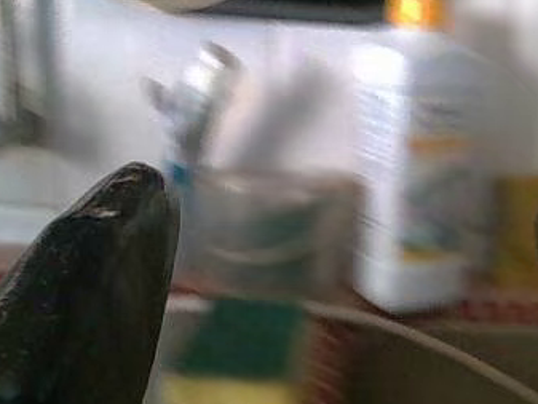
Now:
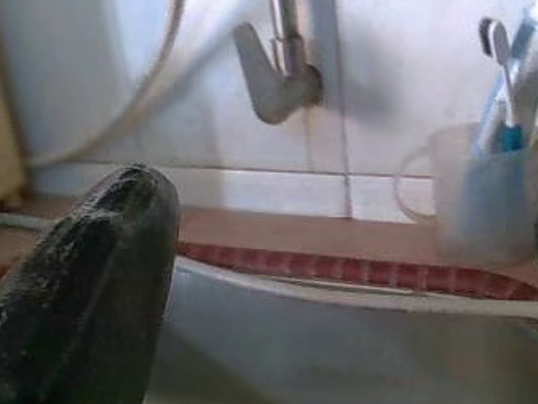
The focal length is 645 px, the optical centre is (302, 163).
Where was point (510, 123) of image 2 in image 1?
[179, 163]
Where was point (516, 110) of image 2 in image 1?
[184, 154]
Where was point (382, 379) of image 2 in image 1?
hidden
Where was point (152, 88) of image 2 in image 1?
out of view
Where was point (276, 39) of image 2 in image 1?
[2, 89]
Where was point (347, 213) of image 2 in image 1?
hidden
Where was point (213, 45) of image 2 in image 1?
out of view
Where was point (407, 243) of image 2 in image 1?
hidden
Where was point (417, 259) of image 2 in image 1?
hidden
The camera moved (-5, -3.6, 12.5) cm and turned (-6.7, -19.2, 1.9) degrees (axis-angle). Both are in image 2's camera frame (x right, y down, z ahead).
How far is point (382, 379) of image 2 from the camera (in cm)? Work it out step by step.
Same point in image 1: hidden, so can't triangulate
Depth ≈ 43.6 cm
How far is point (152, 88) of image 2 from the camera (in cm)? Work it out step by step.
Same point in image 1: out of view, so can't triangulate
Depth ≈ 53.9 cm
